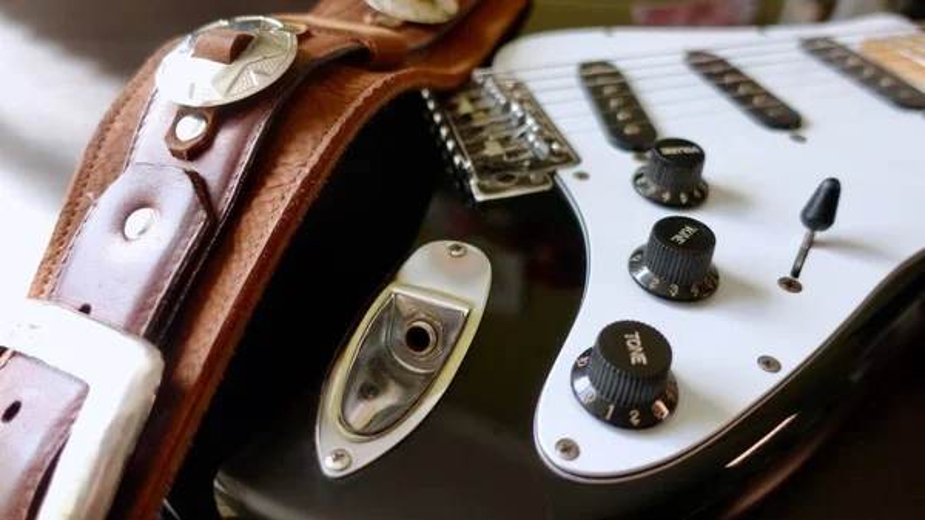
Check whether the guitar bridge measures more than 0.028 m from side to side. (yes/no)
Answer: Yes
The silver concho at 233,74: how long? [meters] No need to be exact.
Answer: 0.05
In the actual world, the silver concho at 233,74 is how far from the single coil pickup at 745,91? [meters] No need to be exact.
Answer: 0.25
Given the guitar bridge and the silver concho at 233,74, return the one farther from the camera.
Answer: guitar bridge
